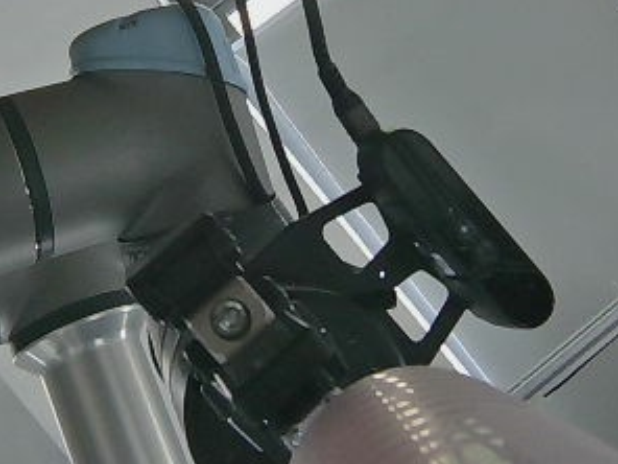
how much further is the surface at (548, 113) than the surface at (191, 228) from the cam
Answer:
245.1 cm
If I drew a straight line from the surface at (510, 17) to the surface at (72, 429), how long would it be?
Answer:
213.2 cm
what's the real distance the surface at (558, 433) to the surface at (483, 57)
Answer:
259.1 cm
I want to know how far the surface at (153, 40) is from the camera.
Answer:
44.1 cm
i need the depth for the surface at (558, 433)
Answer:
15.6 cm
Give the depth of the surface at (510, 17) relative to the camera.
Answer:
266.1 cm
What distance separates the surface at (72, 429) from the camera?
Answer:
81.0 cm
